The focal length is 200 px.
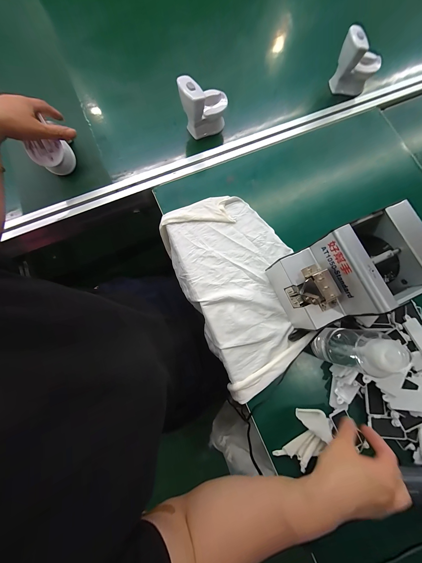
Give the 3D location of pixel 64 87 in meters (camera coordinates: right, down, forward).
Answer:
(-0.552, -0.729, 0.733)

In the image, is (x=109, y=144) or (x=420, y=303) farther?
(x=109, y=144)

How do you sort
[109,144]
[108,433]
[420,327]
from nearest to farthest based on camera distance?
[108,433], [420,327], [109,144]

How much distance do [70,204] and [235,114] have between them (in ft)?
3.367

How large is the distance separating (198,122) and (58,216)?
0.352 metres

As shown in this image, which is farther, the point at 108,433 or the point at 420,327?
the point at 420,327

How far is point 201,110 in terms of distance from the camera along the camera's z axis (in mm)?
404

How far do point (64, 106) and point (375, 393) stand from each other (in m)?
1.338

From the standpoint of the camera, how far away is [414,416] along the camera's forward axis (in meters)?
0.331

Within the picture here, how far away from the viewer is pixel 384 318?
1.195 ft

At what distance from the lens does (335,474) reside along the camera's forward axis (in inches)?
9.46

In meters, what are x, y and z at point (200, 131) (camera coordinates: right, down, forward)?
(-0.024, -0.341, 0.445)

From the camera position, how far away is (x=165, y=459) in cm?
91.1

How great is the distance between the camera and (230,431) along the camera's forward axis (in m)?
0.755

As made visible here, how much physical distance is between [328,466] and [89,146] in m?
1.336

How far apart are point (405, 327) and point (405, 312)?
0.028 meters

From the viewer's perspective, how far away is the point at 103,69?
2.103 feet

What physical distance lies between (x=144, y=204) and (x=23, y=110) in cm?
22.8

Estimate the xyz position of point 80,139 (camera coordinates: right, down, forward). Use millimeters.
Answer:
(-616, -673, 925)

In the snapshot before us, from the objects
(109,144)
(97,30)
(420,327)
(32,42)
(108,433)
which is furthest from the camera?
(109,144)

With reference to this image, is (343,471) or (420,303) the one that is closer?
(343,471)

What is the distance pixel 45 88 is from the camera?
707 mm

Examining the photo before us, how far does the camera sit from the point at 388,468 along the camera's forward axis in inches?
9.64
